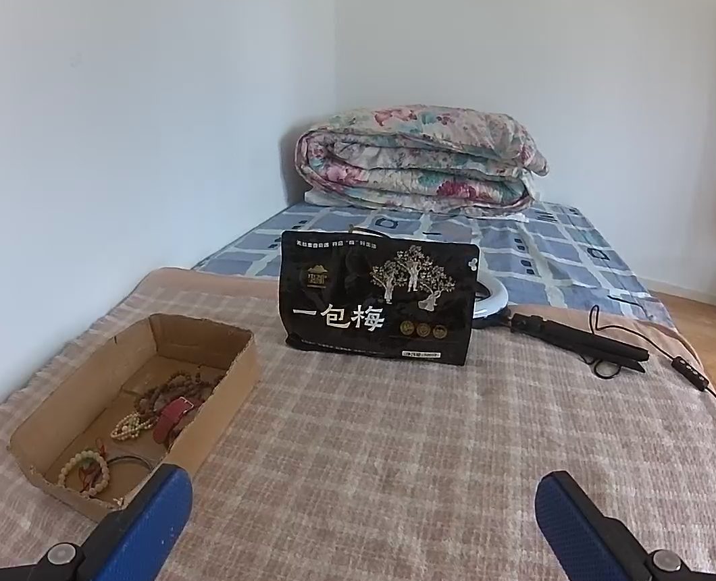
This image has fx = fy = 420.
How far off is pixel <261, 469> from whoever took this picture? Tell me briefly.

Estimated at 35 centimeters.

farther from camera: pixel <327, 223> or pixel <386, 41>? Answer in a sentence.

That would be pixel <386, 41>.

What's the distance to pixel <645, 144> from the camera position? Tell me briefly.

About 134 centimeters.

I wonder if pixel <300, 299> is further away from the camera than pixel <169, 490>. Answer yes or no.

Yes

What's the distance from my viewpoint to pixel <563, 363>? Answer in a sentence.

It's roughly 50 centimeters from the lens.

